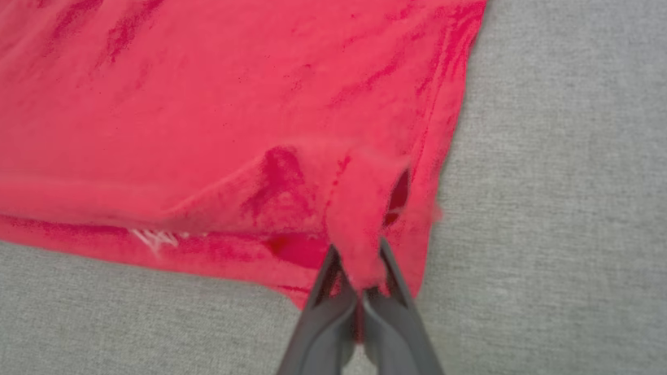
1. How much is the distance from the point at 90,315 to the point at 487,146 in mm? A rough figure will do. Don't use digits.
two hundred nine millimetres
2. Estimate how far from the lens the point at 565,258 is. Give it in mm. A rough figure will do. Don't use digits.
one hundred fifty-four millimetres
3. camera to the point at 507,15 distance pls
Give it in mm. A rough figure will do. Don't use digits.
two hundred twenty millimetres
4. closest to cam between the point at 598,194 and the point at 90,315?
the point at 598,194
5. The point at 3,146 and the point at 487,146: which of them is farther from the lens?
the point at 3,146
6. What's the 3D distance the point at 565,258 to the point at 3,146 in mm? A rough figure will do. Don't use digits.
three hundred twenty-four millimetres
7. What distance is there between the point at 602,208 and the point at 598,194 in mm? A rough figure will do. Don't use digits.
seven millimetres
